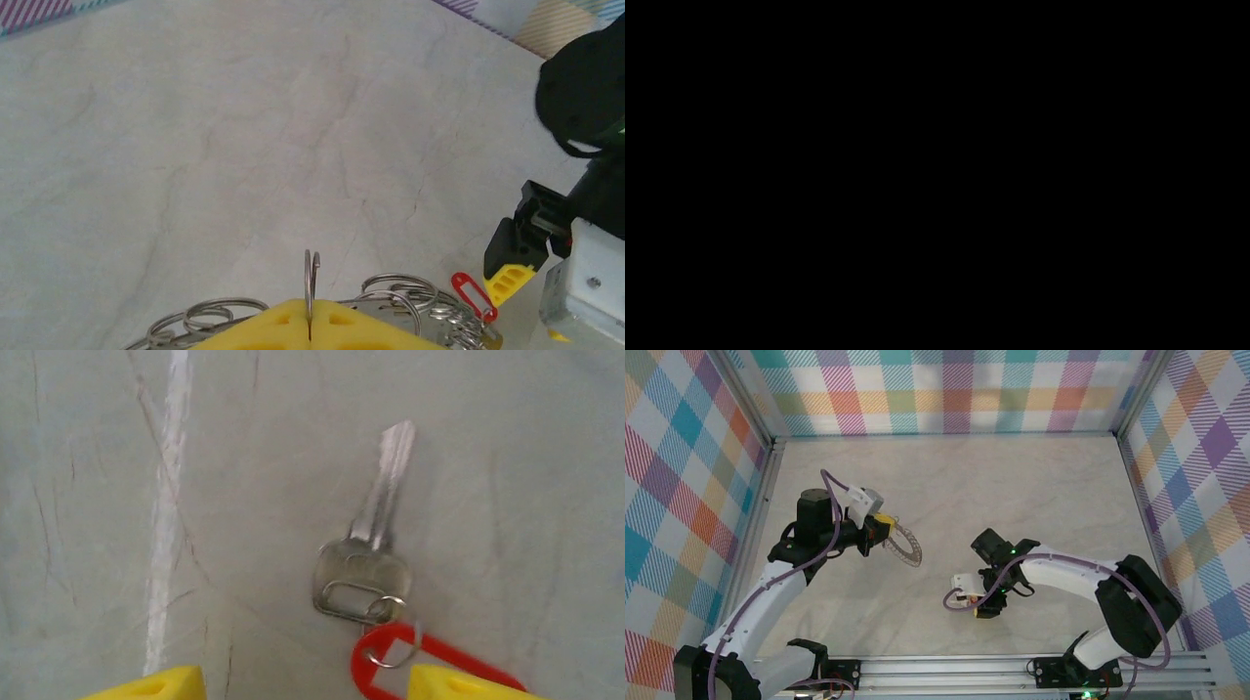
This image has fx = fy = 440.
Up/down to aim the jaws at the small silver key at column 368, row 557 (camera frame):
up
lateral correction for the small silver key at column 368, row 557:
right
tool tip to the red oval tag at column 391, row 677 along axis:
0.7 inches
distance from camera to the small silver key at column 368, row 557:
4.4 inches
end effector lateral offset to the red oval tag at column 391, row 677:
0.9 inches right
